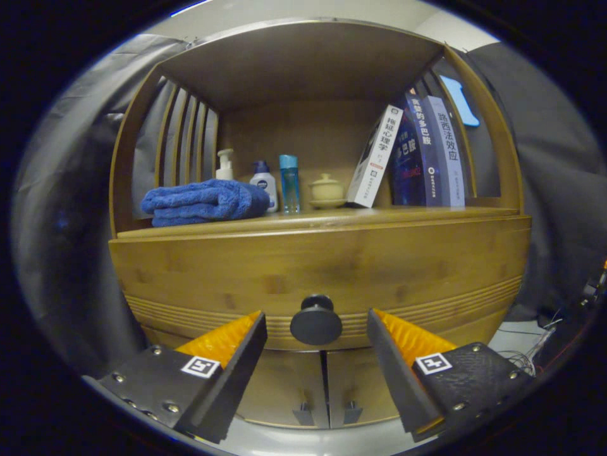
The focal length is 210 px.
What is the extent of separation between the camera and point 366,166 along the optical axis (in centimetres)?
35.4

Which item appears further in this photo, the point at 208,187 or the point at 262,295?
the point at 208,187

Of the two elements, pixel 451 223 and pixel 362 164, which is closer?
pixel 451 223

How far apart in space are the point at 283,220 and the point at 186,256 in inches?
3.98

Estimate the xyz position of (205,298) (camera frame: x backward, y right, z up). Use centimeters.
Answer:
(-17.7, -9.9, -7.8)

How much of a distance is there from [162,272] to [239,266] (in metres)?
0.097

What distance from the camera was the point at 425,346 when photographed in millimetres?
78

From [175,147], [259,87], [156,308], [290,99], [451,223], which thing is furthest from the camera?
[290,99]

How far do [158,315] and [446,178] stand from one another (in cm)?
49.1

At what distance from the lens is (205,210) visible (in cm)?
24.0

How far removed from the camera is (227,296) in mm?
175

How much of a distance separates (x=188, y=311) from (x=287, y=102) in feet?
2.003

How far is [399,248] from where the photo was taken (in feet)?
0.518

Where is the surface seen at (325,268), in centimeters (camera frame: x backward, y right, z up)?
(-16.4, 1.7, -3.8)

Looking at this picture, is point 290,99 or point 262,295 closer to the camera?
point 262,295

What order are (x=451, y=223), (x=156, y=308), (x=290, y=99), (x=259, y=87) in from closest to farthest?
(x=451, y=223) < (x=156, y=308) < (x=259, y=87) < (x=290, y=99)

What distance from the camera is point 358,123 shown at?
493mm

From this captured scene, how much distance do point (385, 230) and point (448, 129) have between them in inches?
11.97

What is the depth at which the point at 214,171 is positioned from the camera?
48.8 centimetres

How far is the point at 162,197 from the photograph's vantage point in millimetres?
239

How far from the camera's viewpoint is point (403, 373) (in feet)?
0.193

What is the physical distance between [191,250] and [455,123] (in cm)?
45.2

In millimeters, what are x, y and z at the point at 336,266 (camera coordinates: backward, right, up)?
(-164, 26, -36)
